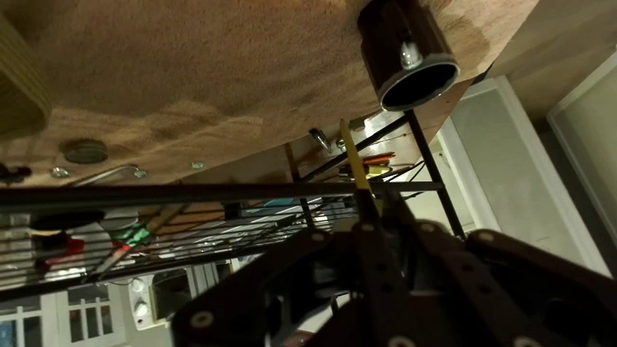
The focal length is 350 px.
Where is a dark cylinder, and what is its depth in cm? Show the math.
Pixel: (410, 63)
Opposite edges: (366, 65), (441, 33)
Apparent size = sqrt((441 - 366)^2 + (65 - 33)^2) = 82 px
True size ≈ 6.6 cm
Depth = focal length * true size / apparent size = 350 * 6.6 / 82 = 28.2 cm
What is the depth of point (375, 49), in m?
0.30
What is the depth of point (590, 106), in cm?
272.1
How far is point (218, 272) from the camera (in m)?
1.17
